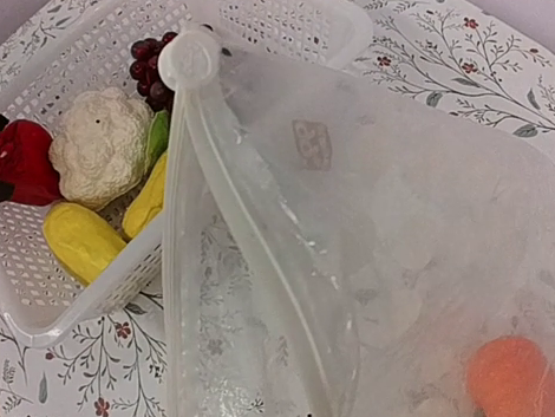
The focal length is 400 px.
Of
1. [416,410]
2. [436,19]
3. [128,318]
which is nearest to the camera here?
[416,410]

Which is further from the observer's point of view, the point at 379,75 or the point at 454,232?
the point at 379,75

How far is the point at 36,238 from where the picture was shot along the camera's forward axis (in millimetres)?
330

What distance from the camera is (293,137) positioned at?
0.330 meters

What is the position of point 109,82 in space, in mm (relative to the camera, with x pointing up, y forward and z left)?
(137, 398, 184)

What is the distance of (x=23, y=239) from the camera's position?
0.311 metres

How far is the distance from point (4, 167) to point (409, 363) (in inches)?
15.09

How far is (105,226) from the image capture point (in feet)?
1.001

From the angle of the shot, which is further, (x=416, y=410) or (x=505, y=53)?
(x=505, y=53)

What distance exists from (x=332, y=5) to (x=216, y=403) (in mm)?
323

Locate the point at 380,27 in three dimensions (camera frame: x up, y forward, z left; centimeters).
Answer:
(20.2, 40.6, -11.1)

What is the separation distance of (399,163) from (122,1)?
12.62 inches

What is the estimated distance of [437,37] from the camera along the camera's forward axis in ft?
1.277

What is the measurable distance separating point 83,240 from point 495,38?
0.457m

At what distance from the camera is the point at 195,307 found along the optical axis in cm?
31.2

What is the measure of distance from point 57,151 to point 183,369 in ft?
0.724

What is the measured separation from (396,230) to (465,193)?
0.071m

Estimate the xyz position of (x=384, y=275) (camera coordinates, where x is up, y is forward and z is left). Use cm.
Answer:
(-5.1, 29.5, -8.1)

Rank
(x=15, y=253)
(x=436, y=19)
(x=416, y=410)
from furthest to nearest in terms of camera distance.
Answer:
(x=436, y=19)
(x=15, y=253)
(x=416, y=410)

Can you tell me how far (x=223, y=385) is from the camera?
11.34 inches

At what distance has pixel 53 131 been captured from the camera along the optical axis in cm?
37.7

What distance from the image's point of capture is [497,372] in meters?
0.248

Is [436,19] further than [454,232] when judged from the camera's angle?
Yes
